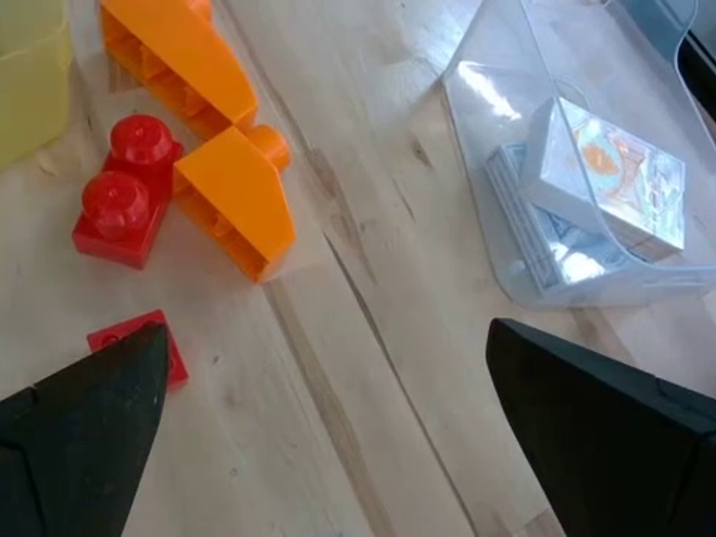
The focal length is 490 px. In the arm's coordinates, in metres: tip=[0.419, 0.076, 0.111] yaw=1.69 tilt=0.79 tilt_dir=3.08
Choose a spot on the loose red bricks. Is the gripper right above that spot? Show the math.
Loose red bricks: pixel (127, 190)
Where the gripper would land: (271, 416)
Error right in the image ≈ -0.068 m
Error up in the image ≈ 0.084 m
Image right, in the arm's axes = (cos(yaw), sin(yaw)) = (cos(1.69), sin(1.69)) = (-0.119, 0.993)
Image up, in the arm's axes = (-sin(yaw), cos(yaw)) = (-0.993, -0.119)
Move = error right × image right + error up × image up = -0.068 × (-0.119, 0.993) + 0.084 × (-0.993, -0.119) = (-0.075, -0.078) m
New position = tip + move = (0.419, 0.076) + (-0.075, -0.078) = (0.344, -0.002) m
Length of the move = √((-0.075)² + (-0.078)²) = 0.108 m
Lined up (within 0.02 m)? 0.108 ≥ 0.02, so no
